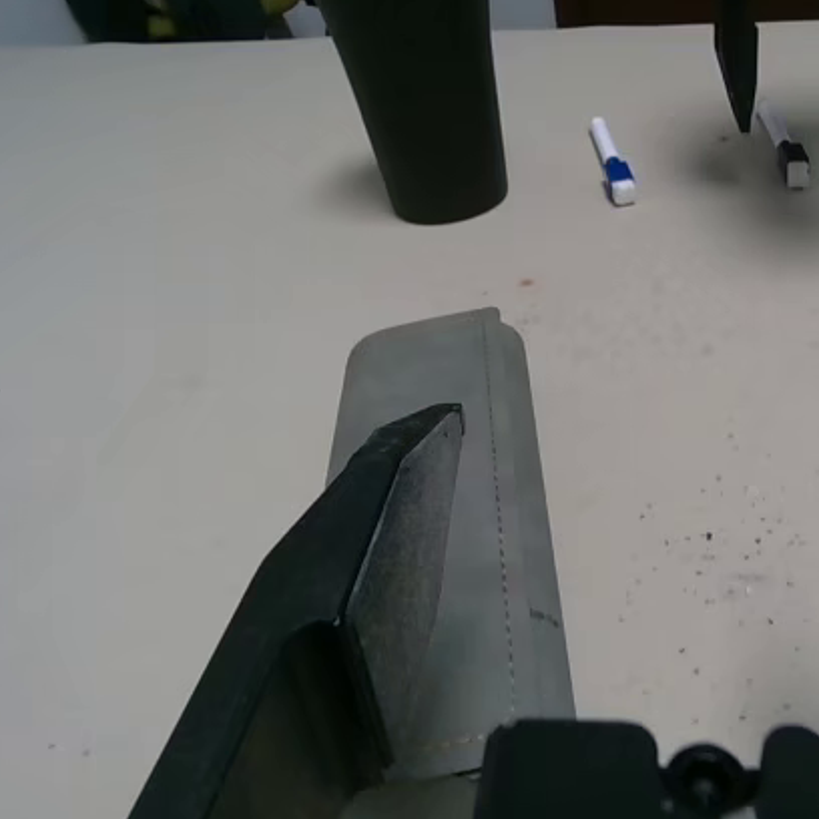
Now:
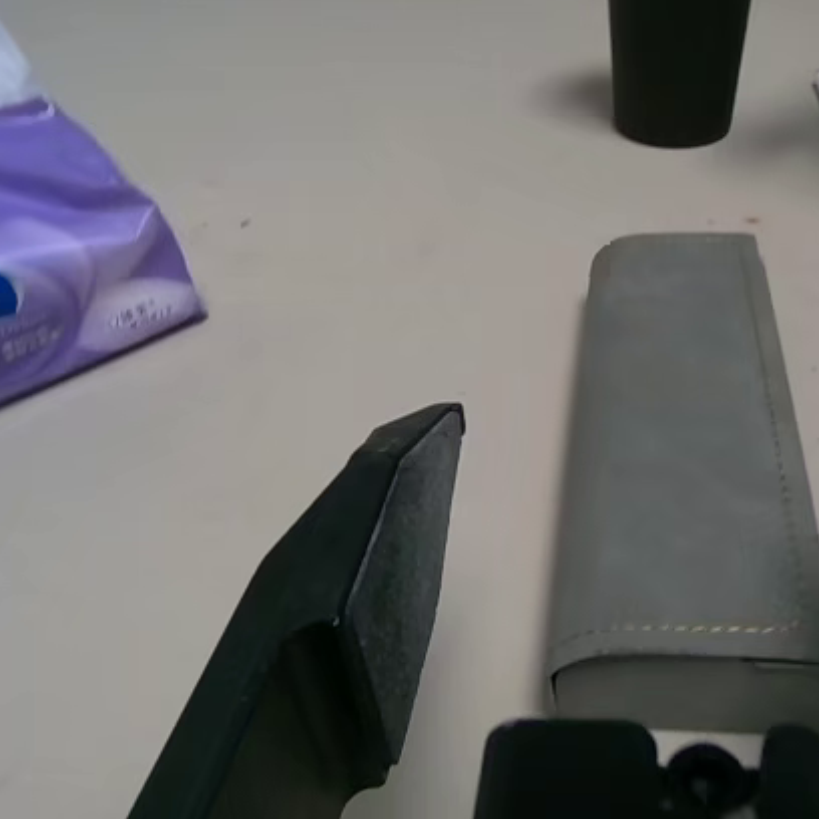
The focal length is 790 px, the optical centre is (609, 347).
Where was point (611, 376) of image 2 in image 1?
hidden
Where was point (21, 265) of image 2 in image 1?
out of view
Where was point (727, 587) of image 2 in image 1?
[452, 698]
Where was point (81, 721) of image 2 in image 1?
out of view
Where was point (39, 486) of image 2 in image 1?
out of view
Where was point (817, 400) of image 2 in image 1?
[586, 460]
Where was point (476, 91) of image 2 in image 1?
[256, 198]
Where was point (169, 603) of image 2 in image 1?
out of view
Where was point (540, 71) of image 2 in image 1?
[323, 165]
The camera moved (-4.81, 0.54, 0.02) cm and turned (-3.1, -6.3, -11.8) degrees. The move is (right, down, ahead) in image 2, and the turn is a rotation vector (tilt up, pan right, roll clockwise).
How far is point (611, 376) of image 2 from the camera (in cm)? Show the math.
Match in image 1: hidden, so can't triangulate
Depth by eye ~ 20.2 cm
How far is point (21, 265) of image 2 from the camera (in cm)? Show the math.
Match in image 1: out of view, so can't triangulate
Depth by eye ~ 21.6 cm
